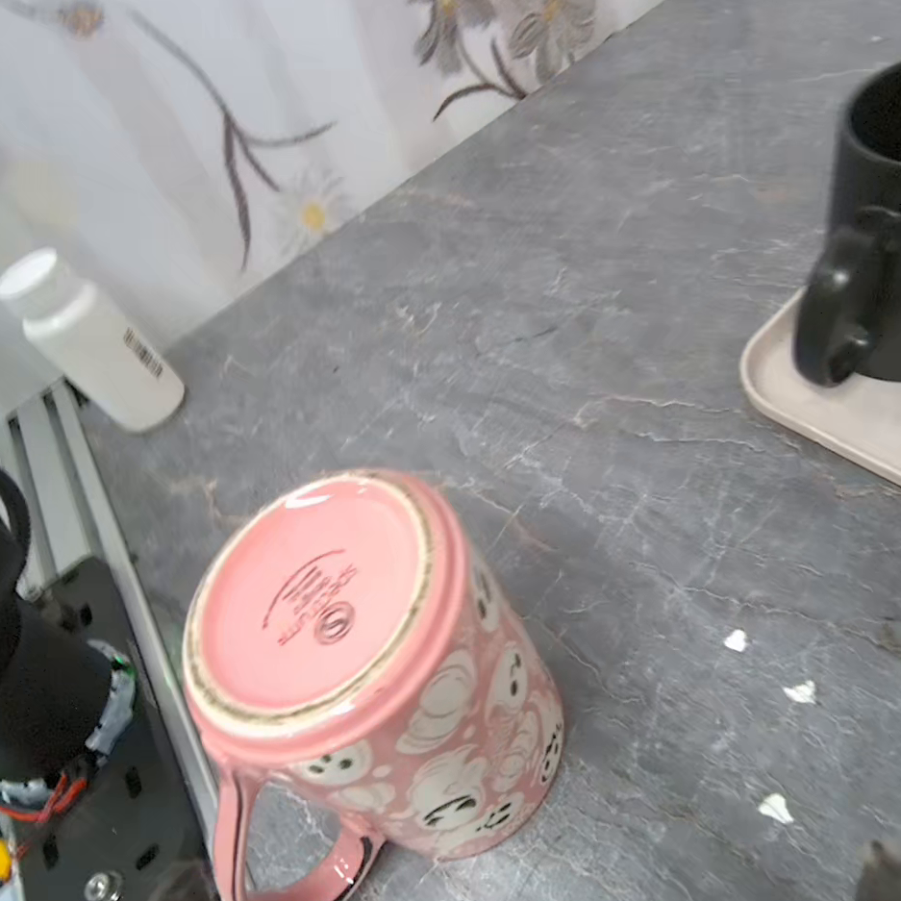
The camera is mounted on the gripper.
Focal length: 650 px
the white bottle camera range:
408 millimeters
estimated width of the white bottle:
52 millimeters
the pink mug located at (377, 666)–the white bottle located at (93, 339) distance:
373 millimeters
